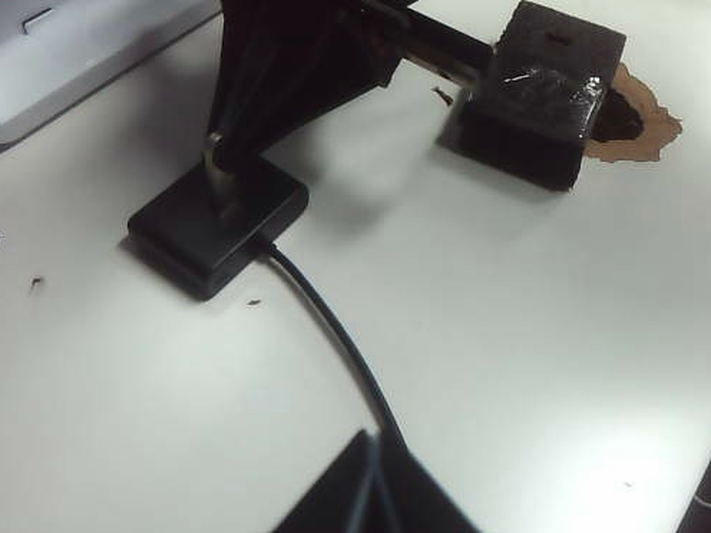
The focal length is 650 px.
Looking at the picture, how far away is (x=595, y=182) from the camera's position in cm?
36.1

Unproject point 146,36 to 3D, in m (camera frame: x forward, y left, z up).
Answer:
(0.388, 0.121, 0.134)

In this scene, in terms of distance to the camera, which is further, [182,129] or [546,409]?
[182,129]

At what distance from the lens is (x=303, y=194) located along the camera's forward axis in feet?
1.078

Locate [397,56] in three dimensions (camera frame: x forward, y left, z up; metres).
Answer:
(0.290, -0.019, 0.093)

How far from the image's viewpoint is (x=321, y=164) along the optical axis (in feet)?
1.183

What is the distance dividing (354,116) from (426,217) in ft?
0.266

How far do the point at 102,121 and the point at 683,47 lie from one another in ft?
1.201

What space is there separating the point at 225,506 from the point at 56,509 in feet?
0.217

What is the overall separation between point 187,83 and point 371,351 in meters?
0.203

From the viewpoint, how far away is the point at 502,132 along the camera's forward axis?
345 mm

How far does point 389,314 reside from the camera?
311 mm

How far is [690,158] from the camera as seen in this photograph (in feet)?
1.229

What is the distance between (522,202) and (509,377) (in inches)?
4.11

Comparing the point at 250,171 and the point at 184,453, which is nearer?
the point at 184,453

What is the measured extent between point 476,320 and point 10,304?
218 mm

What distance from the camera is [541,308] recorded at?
1.034 feet

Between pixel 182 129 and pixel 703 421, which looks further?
pixel 182 129

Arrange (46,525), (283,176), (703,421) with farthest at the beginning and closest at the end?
(283,176) > (703,421) > (46,525)

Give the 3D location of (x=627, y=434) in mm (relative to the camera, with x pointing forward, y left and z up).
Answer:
(282, -120, -74)

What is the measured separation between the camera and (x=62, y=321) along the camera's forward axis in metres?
0.304

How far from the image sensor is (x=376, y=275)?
32.2 centimetres

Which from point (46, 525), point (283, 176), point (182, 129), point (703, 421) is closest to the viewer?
point (46, 525)
